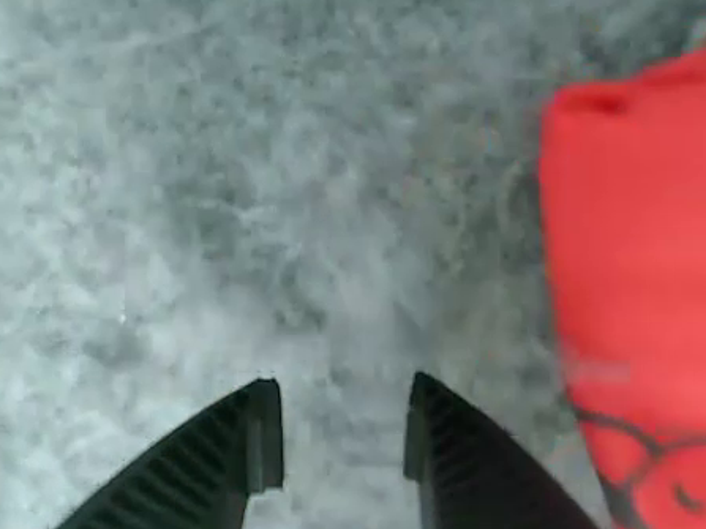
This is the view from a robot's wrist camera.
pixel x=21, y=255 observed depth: 6.8 inches
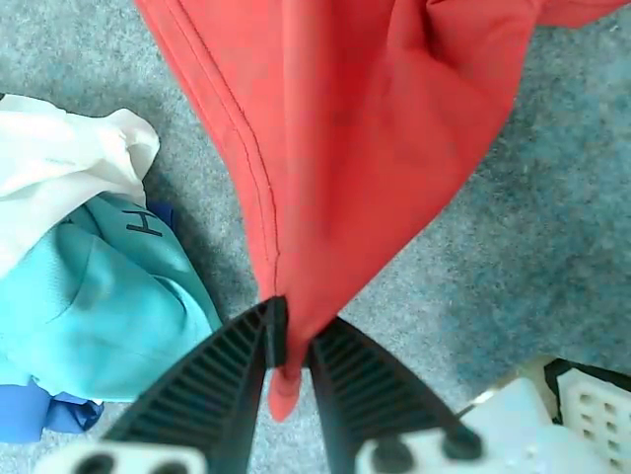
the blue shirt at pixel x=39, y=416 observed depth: 9.5 inches
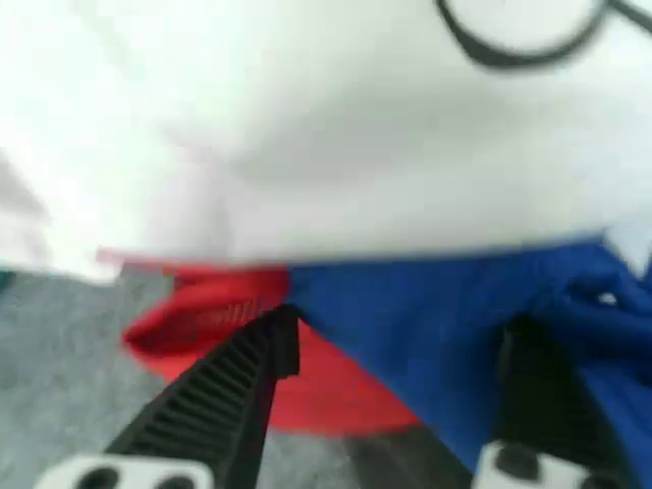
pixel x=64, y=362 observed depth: 6.4 inches
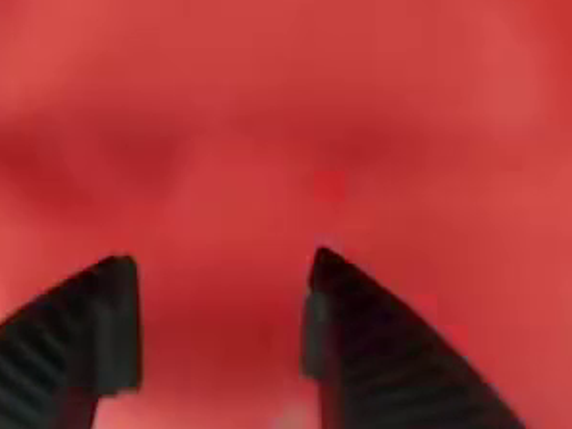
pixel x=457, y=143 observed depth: 5.8 inches
